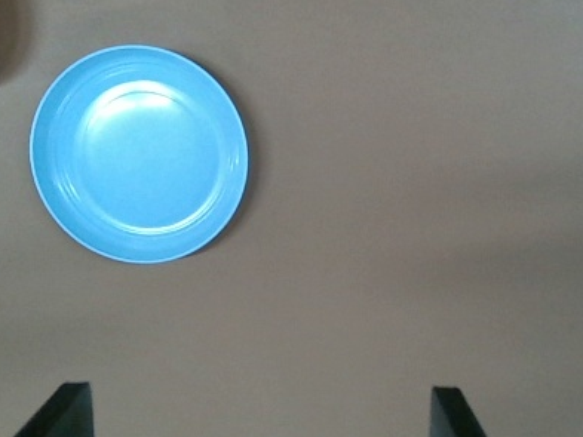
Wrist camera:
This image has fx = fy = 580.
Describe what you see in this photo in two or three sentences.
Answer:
A round, shiny blue plate lies in the upper left on a plain greyish-brown surface. Two dark gripper fingers poke in at the bottom edge, one on the left and one on the right. The rest of the surface in view is empty, apart from some soft shadows.
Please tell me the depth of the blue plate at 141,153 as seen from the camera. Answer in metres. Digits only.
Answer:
0.537
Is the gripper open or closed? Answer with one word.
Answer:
Open
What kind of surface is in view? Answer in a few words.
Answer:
A plain, greyish-brown flat surface
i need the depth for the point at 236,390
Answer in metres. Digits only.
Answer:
0.588
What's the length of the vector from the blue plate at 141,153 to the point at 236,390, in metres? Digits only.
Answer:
0.254
